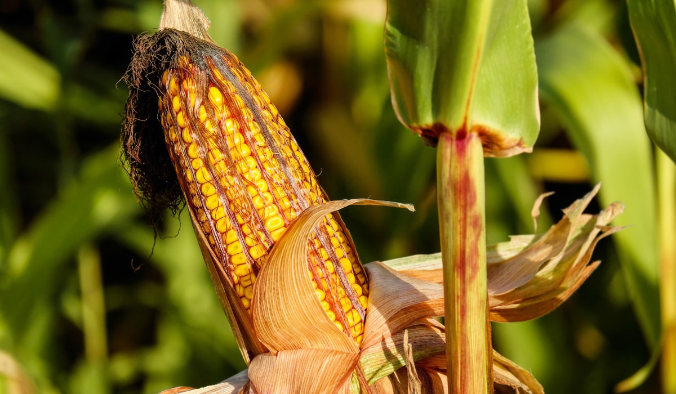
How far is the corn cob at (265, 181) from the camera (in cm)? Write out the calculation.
Opposite edges: (187, 55), (343, 332)
Physical size ≈ 11.9 cm
Size in pixels = sqrt((343 - 187)^2 + (332 - 55)^2) = 318 px
Focal length ≈ 2530 px
Depth = focal length * physical size / size in pixels = 2530 * 11.9 / 318 = 94.7 cm
